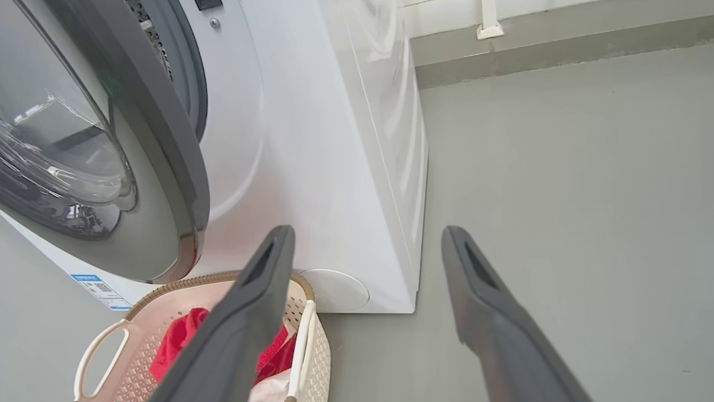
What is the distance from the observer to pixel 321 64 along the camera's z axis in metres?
0.31

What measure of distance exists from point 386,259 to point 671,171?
1.708ft

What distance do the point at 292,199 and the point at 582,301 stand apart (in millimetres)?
403

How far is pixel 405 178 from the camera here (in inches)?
20.85

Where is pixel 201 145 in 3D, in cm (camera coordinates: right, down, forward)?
(-17.4, -6.2, 41.9)

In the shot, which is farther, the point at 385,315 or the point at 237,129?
the point at 385,315

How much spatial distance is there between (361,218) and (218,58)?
0.21 metres

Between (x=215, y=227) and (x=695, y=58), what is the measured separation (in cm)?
108.5

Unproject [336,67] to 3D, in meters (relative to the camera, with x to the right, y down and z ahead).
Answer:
(-0.017, -0.110, 0.310)

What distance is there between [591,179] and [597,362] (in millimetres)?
346

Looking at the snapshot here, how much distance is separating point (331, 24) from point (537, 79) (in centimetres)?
85.9

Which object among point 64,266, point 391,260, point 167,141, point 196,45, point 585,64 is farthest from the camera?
point 585,64

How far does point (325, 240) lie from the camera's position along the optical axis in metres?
0.46

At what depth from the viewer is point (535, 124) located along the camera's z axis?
32.97 inches

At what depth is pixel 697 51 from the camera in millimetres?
854

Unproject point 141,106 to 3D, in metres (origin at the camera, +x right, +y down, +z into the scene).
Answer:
(-0.131, -0.057, 0.226)

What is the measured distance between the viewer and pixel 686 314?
1.447 ft

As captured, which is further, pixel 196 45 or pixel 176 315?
pixel 176 315

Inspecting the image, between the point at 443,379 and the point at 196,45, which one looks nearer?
the point at 196,45

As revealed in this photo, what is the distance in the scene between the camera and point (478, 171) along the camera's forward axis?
773 mm

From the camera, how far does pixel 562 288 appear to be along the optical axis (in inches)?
20.38

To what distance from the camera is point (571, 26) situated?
102.7 cm

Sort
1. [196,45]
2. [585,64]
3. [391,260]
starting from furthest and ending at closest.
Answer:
[585,64]
[391,260]
[196,45]
